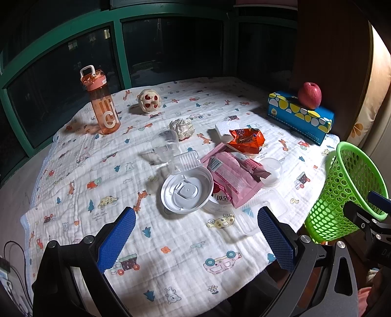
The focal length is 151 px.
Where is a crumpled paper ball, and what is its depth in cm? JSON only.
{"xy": [182, 128], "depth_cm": 35.4}
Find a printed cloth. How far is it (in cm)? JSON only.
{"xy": [171, 244], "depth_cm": 20.9}
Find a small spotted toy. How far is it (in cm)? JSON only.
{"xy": [149, 100], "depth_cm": 46.1}
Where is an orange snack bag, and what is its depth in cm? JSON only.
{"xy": [248, 140], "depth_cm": 27.8}
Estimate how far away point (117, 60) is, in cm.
45.5
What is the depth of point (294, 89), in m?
0.450
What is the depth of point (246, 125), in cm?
42.4
